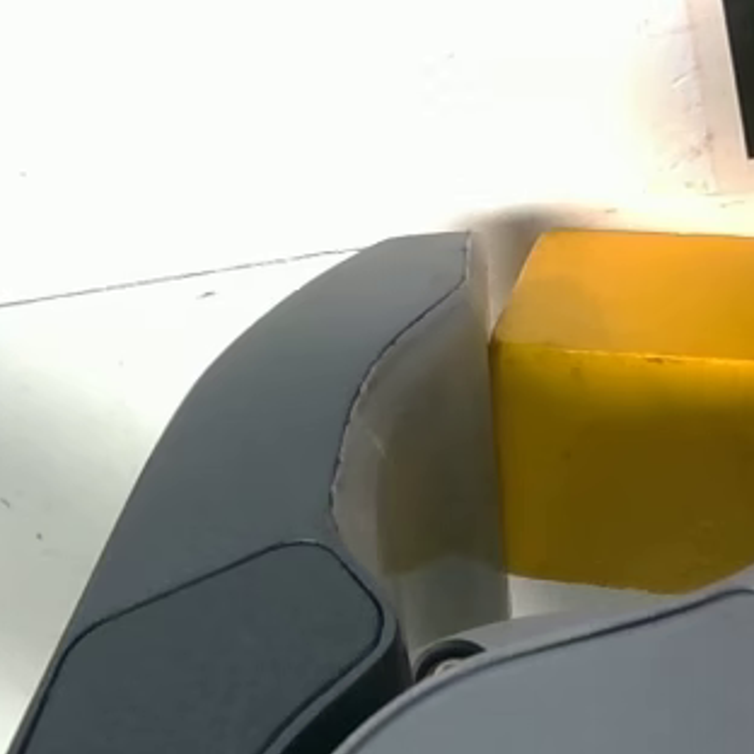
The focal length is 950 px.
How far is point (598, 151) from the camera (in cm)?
15.0
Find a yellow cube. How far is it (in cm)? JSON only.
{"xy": [646, 346], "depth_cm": 11.8}
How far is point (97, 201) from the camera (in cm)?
17.9
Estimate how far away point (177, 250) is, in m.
0.180
